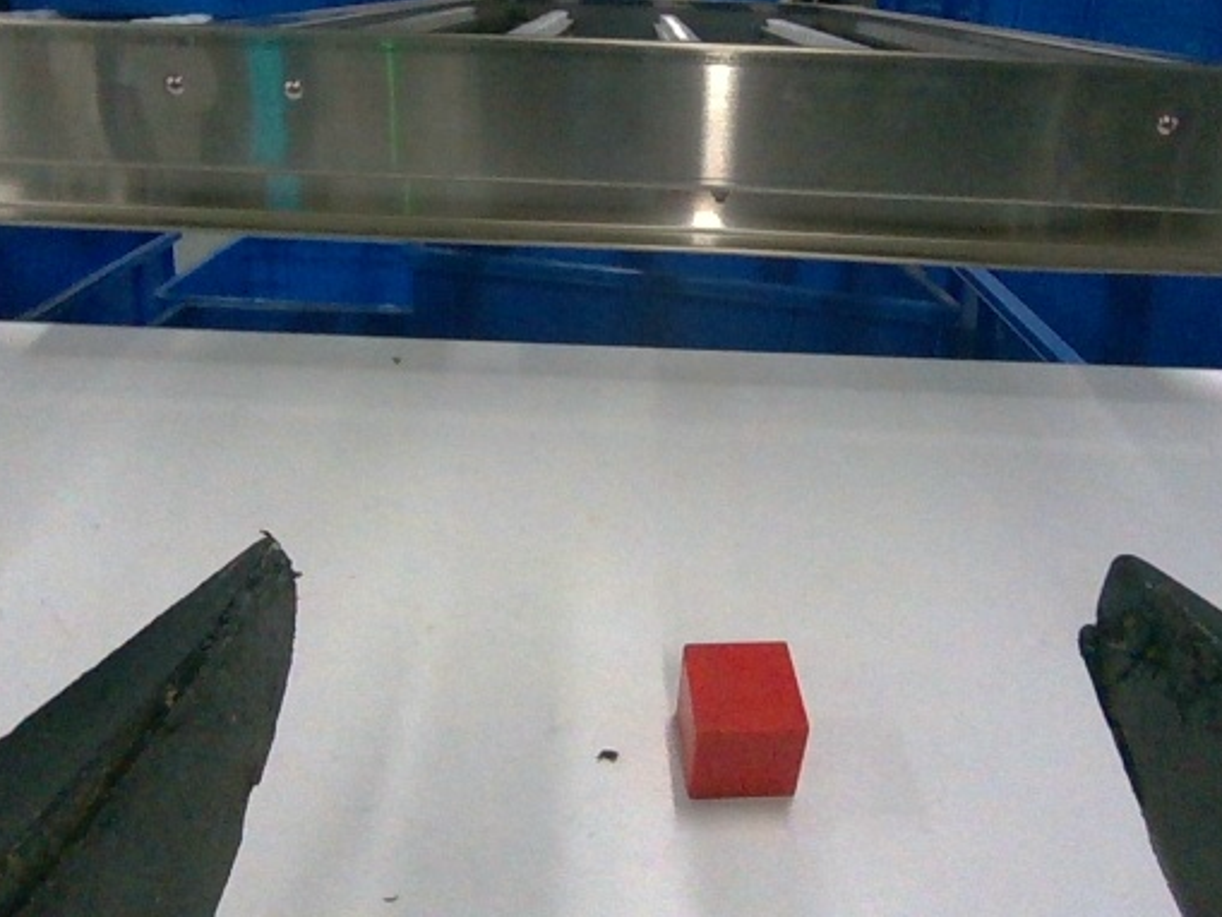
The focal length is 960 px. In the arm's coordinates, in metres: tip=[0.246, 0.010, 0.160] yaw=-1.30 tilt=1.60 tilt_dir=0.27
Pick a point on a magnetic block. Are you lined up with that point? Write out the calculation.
Magnetic block: pixel (740, 716)
Where the gripper would land if lowered vertically: below the picture
Error right in the picture ≈ 0.035 m
Error up in the picture ≈ 0.130 m
Picture right, in the arm's axes = (cos(yaw), sin(yaw)) = (cos(-1.30), sin(-1.30)) = (0.267, -0.964)
Picture up, in the arm's axes = (-sin(yaw), cos(yaw)) = (0.964, 0.267)
Move = error right × picture right + error up × picture up = 0.035 × (0.267, -0.964) + 0.130 × (0.964, 0.267) = (0.135, 0.001) m
Target = tip + move = (0.246, 0.010) + (0.135, 0.001) = (0.381, 0.011) m
Length of the move = √(0.135² + 0.001²) = 0.135 m
Lined up (within 0.02 m)? 0.135 ≥ 0.02, so no
